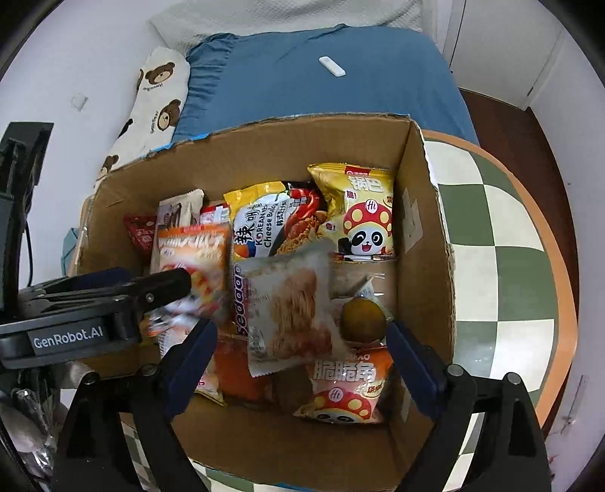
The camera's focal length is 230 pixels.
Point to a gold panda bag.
(364, 212)
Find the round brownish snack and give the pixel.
(362, 317)
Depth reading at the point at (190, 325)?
17.7 cm.
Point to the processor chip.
Not found.
